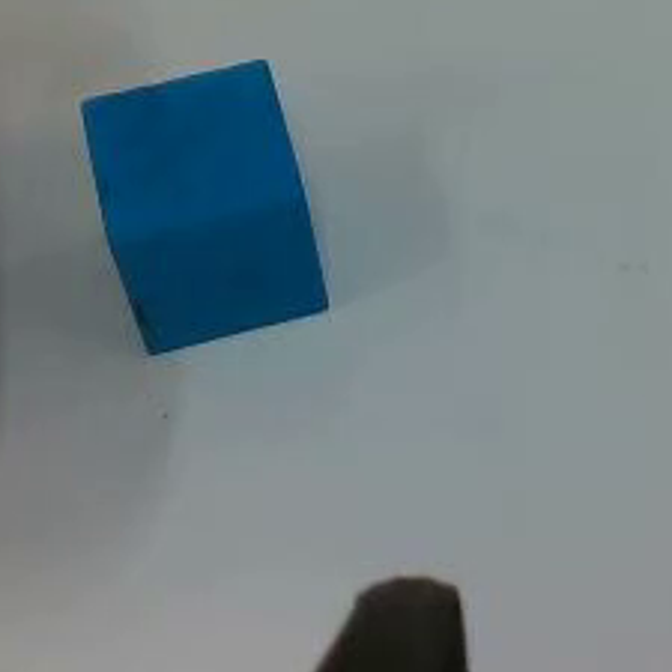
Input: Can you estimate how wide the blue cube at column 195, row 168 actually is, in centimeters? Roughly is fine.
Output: 5cm
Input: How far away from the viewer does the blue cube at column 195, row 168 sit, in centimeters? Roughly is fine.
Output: 45cm
